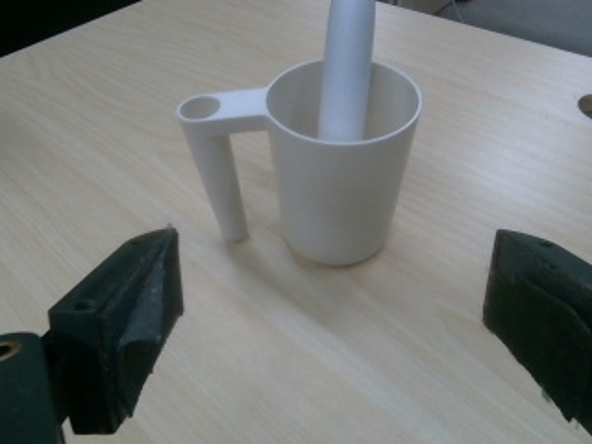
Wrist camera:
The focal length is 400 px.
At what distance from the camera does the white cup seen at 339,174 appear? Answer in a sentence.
Seen from the camera, the white cup seen at 339,174 lies at a depth of 18.2 centimeters.
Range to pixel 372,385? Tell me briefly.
Pixel 372,385 lies at roughly 20.1 centimeters from the camera.
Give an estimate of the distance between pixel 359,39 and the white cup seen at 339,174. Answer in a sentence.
The distance of pixel 359,39 from the white cup seen at 339,174 is about 6.6 centimeters.
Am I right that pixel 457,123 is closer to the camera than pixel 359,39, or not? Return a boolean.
False
